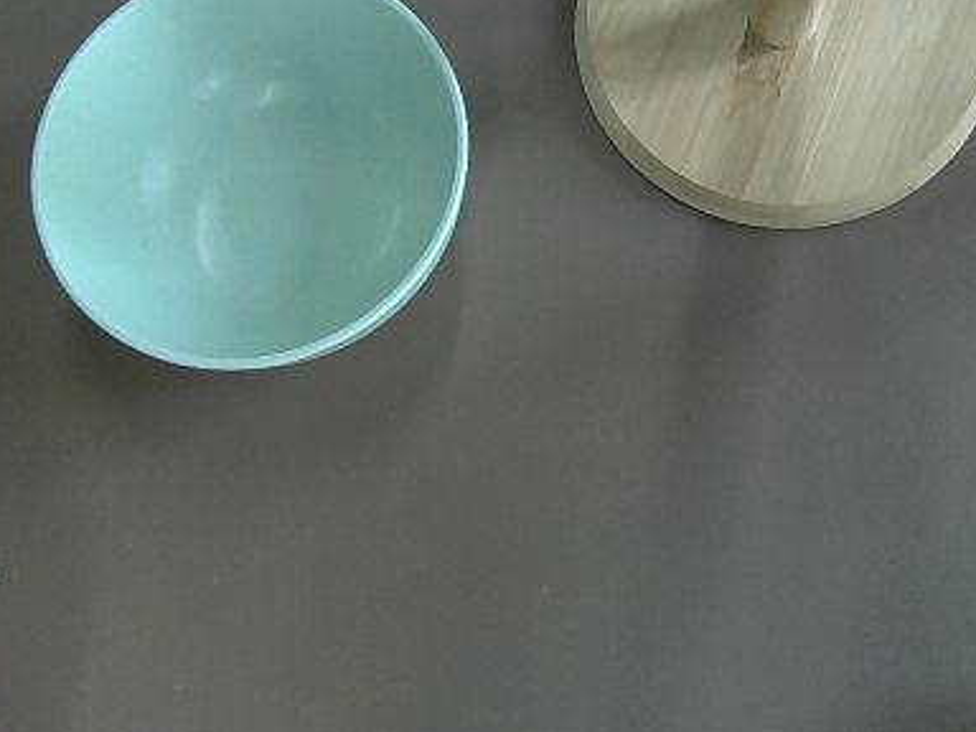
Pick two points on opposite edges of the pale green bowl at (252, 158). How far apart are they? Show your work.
Physical size ≈ 13.4 cm
Opposite edges: (31, 163), (466, 163)
Apparent size = 466 - 31 = 435 px
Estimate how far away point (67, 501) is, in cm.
39.1
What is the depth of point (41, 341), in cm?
40.6
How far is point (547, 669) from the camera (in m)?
0.37
